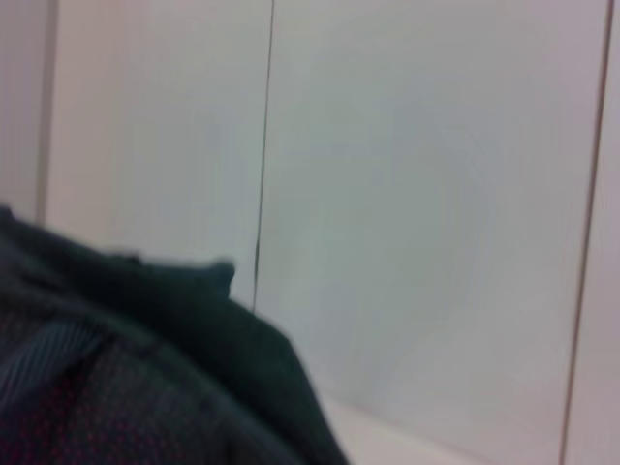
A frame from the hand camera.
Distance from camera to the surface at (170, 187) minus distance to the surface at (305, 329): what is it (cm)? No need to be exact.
~17 centimeters

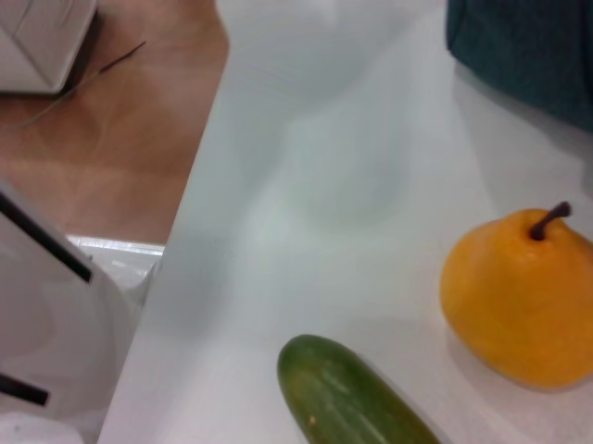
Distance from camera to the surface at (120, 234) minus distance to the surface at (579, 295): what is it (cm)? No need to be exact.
~102 centimeters

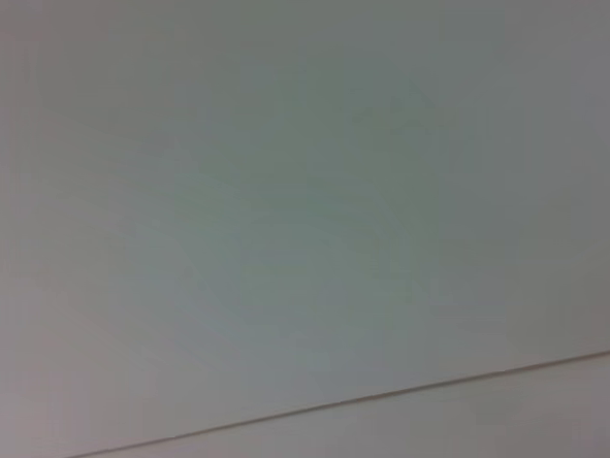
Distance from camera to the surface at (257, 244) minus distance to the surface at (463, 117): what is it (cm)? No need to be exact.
~6 centimeters

